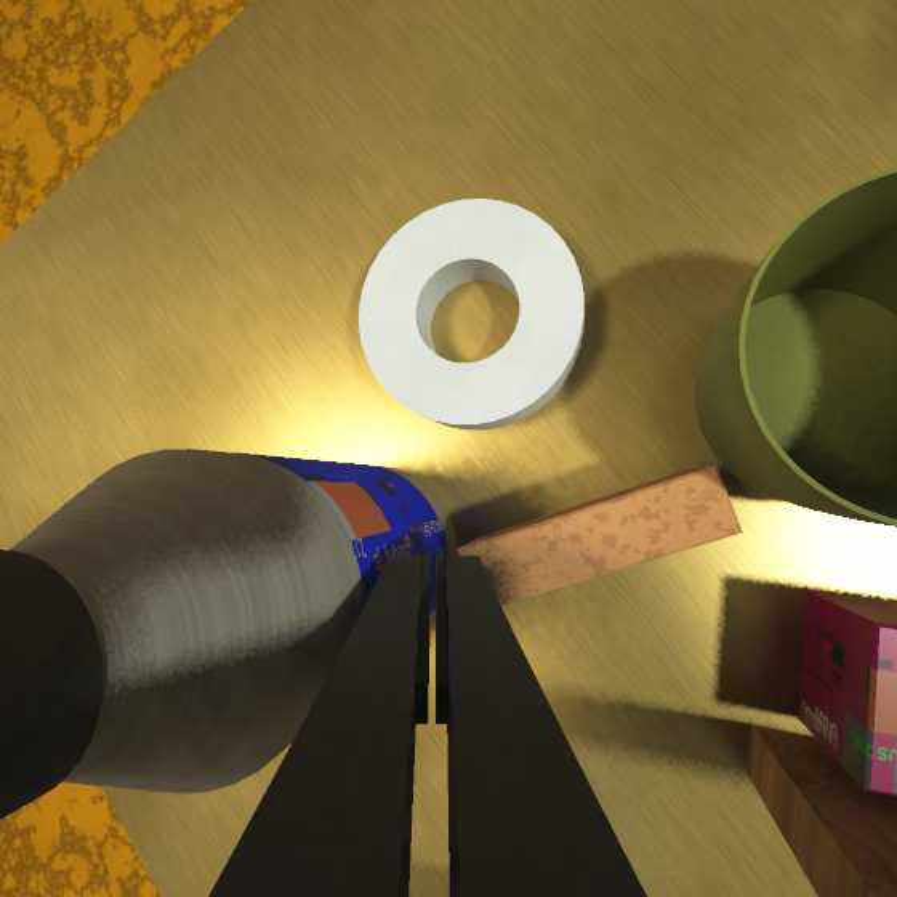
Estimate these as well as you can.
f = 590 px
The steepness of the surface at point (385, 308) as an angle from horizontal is 0°.
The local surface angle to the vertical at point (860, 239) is 3°.
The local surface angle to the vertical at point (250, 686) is 29°.
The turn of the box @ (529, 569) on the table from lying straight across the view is 19°.
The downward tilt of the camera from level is 77°.
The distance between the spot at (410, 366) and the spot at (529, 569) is 3 inches.
